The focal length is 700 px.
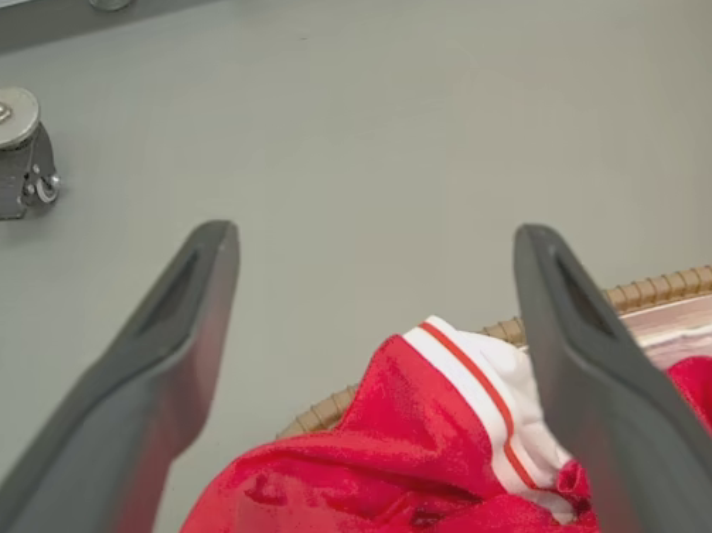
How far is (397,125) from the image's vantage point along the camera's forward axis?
50.9cm

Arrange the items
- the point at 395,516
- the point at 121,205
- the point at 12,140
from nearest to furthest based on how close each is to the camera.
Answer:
the point at 395,516 < the point at 12,140 < the point at 121,205

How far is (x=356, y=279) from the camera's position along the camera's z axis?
1.492ft

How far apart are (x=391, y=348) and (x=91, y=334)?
261 millimetres

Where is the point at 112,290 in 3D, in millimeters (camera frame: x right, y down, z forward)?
(-159, 15, 457)

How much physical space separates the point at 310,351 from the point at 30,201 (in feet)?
0.686

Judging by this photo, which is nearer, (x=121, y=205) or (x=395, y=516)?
(x=395, y=516)

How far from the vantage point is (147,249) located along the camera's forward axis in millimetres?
470

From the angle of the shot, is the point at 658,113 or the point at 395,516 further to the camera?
the point at 658,113

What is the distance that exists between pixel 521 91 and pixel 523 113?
21 mm

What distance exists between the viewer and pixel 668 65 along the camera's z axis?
524 millimetres

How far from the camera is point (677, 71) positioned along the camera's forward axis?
0.521 metres

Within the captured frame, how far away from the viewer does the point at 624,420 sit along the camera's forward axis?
0.257ft

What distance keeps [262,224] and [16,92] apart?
0.594 ft

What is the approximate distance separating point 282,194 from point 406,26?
185 mm

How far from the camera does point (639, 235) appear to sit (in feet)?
1.511

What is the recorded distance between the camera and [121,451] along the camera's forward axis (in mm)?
72

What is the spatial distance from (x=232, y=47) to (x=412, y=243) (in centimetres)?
22.9

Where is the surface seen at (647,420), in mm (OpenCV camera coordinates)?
(32, 17, 77)

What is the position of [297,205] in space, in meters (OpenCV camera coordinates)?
(-0.039, -0.043, 0.481)

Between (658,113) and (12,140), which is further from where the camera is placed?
(658,113)

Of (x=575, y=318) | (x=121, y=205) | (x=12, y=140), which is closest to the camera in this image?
(x=575, y=318)

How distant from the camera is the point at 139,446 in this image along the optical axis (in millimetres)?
75
